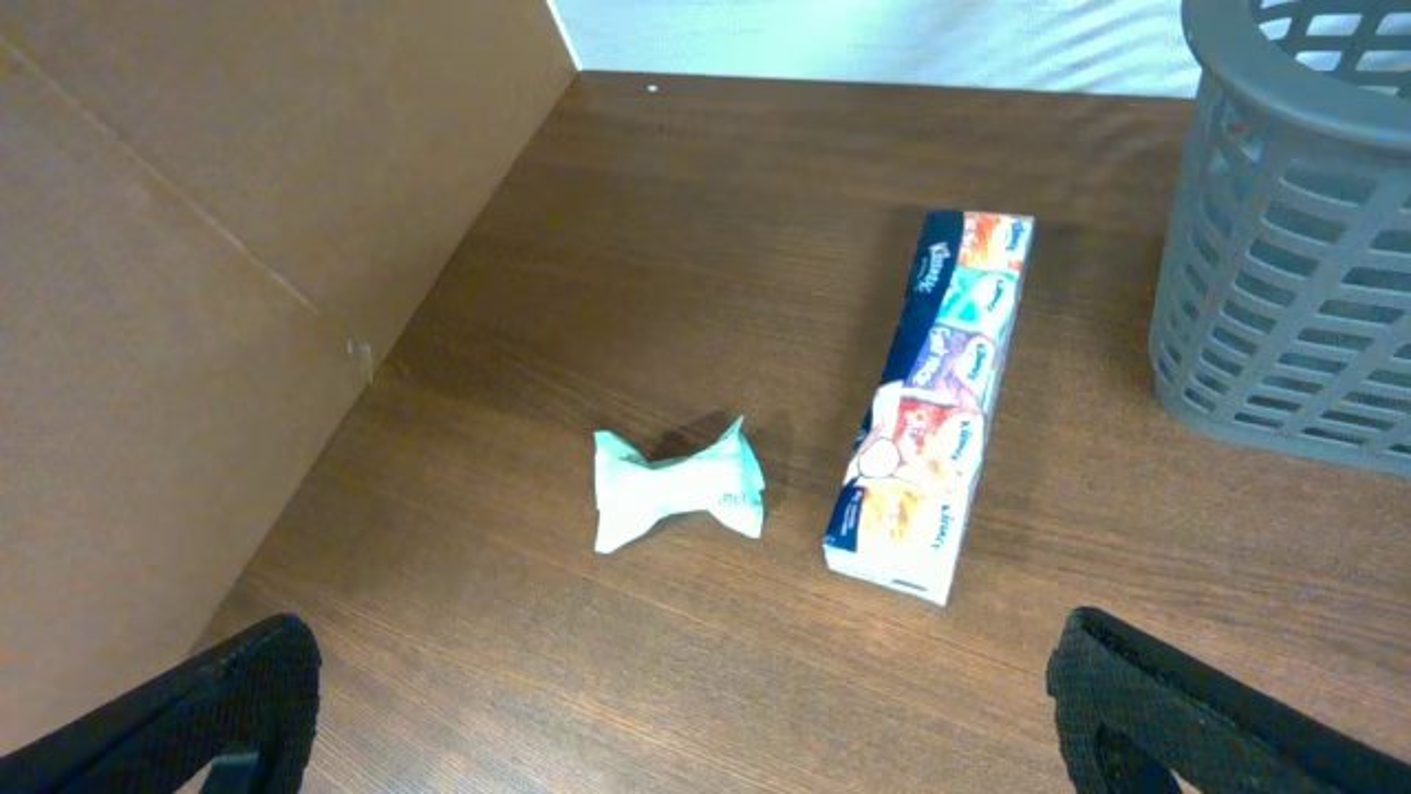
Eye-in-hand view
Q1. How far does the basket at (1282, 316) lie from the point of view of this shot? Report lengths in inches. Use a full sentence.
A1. The basket at (1282, 316) has a depth from the camera of 12.1 in.

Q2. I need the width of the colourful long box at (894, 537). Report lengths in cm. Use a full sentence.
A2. The breadth of the colourful long box at (894, 537) is about 6.8 cm.

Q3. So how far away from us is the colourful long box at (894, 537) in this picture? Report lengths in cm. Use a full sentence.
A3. The depth of the colourful long box at (894, 537) is 40.6 cm.

